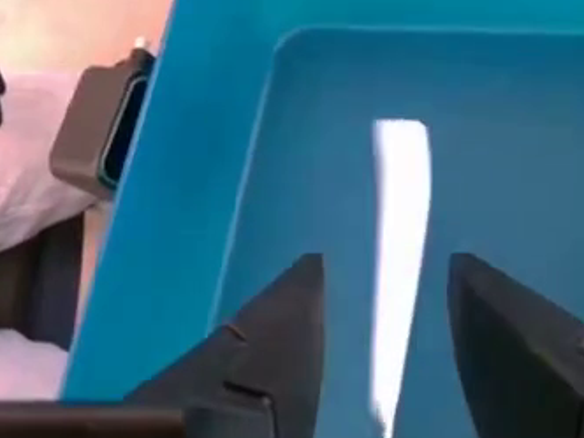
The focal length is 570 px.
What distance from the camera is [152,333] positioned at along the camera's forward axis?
0.207 meters

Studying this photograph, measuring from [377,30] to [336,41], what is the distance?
0.019 m

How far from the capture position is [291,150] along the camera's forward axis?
24.4 centimetres

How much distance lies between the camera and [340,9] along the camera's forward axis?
238 millimetres

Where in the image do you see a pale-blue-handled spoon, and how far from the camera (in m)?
(398, 254), 0.213 m

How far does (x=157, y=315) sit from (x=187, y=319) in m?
0.019

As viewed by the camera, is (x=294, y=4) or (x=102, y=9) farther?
(x=102, y=9)

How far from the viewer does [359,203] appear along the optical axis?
8.91 inches

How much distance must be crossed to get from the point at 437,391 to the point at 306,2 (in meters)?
0.163

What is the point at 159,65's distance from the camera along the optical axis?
0.193 meters

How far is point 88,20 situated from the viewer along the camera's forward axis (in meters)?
1.576

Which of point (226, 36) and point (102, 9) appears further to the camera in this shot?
point (102, 9)

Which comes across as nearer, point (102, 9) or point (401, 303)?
point (401, 303)

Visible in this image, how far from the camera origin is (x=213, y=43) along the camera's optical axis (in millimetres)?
219

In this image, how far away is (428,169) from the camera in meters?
0.221

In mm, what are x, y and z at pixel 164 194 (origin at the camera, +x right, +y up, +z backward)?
(-44, 9, -203)

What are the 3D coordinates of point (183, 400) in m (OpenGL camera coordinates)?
(-0.011, -0.018, -0.059)

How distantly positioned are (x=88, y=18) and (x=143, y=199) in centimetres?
156.9
